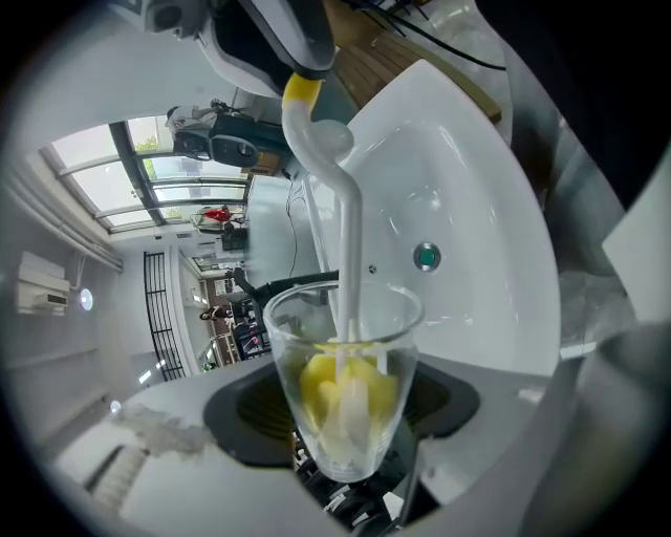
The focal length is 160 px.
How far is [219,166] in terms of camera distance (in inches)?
90.30

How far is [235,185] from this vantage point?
9.602 feet

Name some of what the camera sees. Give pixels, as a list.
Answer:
- brush [345, 242]
- clear cup [341, 388]

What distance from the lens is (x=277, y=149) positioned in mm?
1316
